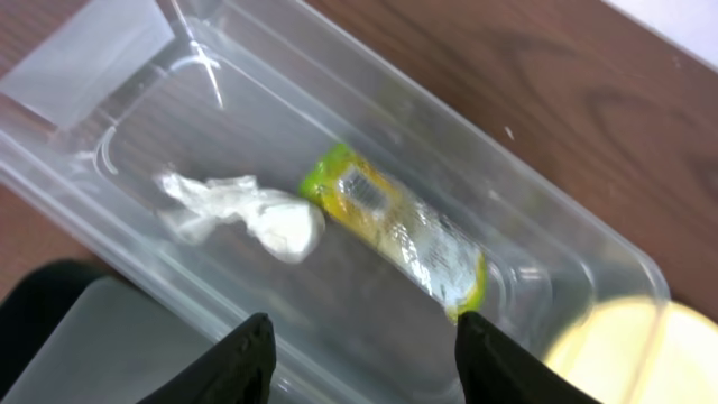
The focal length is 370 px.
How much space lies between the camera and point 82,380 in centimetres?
20.9

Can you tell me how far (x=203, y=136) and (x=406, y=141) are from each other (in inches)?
5.50

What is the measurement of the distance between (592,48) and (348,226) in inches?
10.54

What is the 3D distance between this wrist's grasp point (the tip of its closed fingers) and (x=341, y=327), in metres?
0.145

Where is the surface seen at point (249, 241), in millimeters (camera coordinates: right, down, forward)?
(-73, 25, 236)

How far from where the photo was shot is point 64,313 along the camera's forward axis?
21.5cm

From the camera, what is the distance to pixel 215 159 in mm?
244

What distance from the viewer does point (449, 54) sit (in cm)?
28.8

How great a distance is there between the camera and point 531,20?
1.003 ft

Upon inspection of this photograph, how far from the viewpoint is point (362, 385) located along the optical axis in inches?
8.95

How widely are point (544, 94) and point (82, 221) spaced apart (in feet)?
1.123

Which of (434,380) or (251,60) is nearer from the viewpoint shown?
(434,380)

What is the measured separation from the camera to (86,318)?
0.709 feet

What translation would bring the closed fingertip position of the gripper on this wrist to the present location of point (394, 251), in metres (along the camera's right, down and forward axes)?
(0.020, -0.004, 0.123)

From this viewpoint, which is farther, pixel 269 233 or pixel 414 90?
pixel 414 90

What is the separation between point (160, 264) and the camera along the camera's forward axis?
22.6 centimetres

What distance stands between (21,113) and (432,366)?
1.008 feet

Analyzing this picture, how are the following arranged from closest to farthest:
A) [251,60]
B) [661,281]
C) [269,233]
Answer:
1. [661,281]
2. [269,233]
3. [251,60]

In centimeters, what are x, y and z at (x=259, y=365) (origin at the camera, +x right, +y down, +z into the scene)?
(-2.3, 3.7, 8.2)

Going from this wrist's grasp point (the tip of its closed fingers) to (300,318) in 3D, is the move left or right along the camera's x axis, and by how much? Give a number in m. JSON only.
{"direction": "left", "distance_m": 0.038}

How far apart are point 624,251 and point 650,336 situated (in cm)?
14.0

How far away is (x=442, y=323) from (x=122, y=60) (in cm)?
26.1

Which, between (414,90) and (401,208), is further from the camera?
(414,90)

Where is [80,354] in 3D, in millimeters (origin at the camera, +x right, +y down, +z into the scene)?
(-166, 89, 212)

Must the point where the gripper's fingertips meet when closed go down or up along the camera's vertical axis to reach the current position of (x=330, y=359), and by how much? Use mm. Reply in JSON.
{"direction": "down", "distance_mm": 65}

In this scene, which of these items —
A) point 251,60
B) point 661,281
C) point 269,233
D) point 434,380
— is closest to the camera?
point 661,281

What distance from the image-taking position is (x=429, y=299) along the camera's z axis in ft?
0.798
